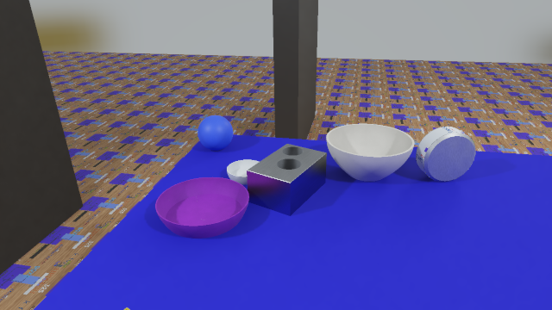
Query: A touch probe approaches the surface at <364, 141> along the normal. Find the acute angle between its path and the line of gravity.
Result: 59°
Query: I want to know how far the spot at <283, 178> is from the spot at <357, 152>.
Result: 21.1 cm
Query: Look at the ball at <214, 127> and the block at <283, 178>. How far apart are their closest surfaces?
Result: 13.5 cm
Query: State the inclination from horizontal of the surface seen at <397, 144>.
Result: 65°
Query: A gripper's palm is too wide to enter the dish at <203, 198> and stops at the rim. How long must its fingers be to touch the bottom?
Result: 2.4 cm
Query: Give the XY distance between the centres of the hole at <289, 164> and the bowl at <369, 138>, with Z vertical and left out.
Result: 15.0 cm
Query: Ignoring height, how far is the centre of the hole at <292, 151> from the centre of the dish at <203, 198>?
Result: 16.0 cm
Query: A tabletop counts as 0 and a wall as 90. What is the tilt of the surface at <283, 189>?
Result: 90°
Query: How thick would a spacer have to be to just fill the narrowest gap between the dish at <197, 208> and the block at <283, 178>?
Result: 0.5 cm
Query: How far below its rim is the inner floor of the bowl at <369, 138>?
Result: 6.0 cm
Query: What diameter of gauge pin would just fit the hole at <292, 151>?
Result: 3.3 cm
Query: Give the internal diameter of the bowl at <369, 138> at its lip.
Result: 13.2 cm
